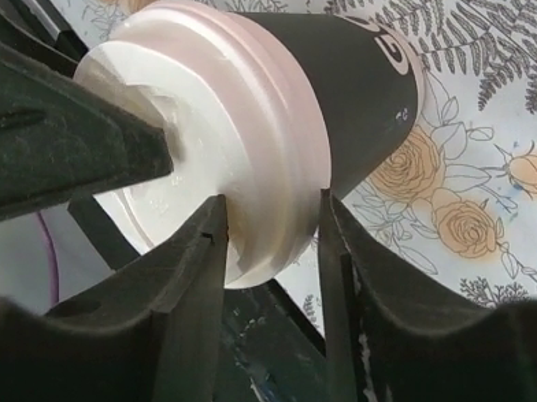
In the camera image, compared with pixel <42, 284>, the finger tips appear higher.
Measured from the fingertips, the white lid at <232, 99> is 3.3 cm away.
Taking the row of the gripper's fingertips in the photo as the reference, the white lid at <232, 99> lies above it.
